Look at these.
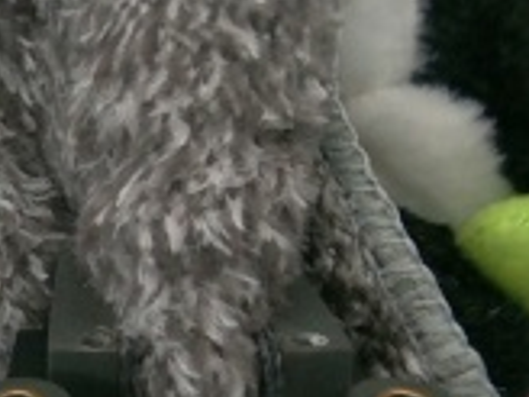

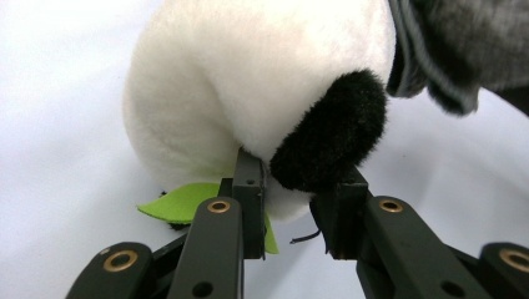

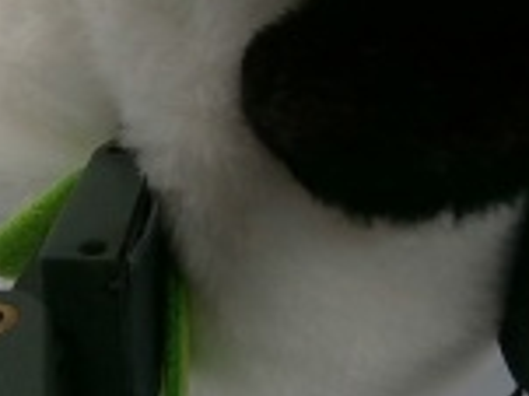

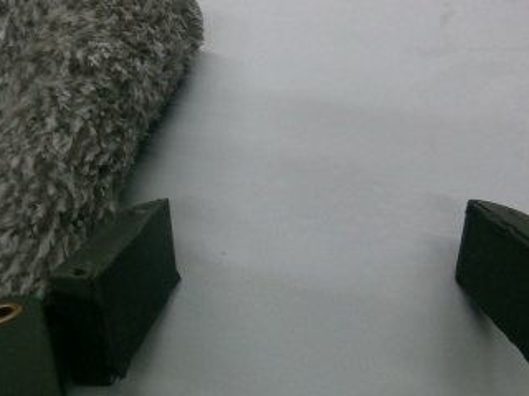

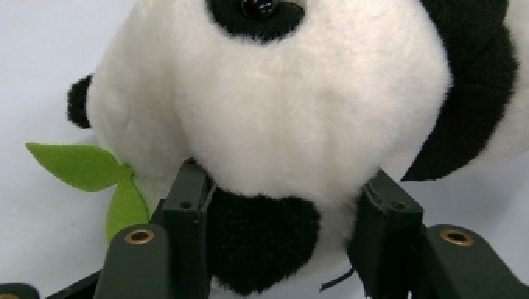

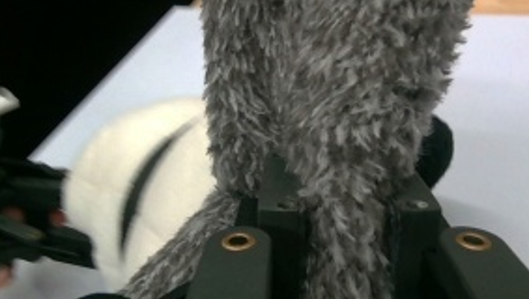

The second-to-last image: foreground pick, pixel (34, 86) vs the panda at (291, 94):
the panda at (291, 94)
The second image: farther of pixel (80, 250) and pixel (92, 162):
pixel (92, 162)
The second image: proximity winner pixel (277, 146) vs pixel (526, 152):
pixel (277, 146)
